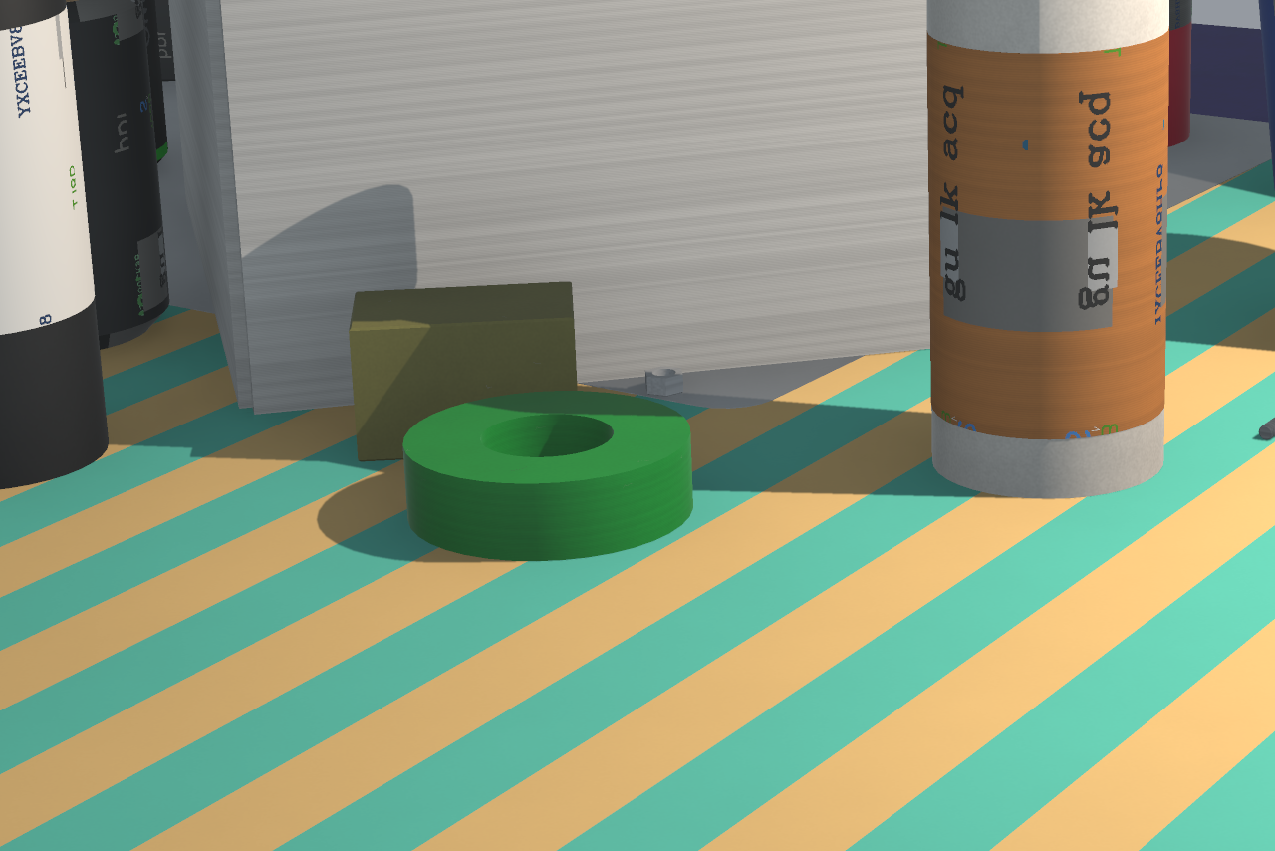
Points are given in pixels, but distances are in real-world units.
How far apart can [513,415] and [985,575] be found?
13.0 centimetres

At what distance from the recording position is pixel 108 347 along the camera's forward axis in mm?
925

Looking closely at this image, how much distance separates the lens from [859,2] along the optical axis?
85.9 centimetres

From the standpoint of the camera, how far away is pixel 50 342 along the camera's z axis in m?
0.810

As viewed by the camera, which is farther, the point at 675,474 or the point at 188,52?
the point at 188,52

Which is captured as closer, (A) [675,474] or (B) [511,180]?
(A) [675,474]

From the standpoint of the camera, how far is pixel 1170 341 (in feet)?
2.924

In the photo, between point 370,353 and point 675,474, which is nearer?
point 675,474

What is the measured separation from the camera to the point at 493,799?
2.062ft

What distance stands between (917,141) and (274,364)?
0.599ft

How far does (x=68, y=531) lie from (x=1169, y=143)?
1.521 ft

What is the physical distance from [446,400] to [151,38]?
33.3 cm

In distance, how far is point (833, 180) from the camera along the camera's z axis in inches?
34.36

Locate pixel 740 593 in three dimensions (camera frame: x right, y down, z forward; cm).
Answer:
(2.3, 3.8, 72.6)

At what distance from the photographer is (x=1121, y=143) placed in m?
0.752

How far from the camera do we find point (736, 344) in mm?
882

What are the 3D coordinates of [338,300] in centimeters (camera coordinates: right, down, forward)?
(-7.9, -3.3, 85.7)
